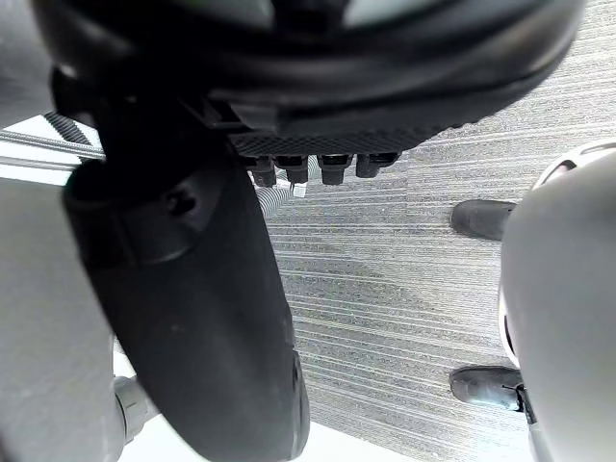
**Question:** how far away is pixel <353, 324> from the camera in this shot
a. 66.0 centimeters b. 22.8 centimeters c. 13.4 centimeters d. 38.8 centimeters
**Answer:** a. 66.0 centimeters

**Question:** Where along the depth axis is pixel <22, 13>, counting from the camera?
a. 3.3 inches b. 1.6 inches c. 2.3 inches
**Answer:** a. 3.3 inches

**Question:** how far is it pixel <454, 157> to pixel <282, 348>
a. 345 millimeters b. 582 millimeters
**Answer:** b. 582 millimeters

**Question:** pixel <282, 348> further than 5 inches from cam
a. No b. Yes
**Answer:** a. No

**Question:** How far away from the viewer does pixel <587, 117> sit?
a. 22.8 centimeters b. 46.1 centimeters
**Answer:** b. 46.1 centimeters

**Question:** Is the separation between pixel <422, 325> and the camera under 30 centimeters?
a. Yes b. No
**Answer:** b. No

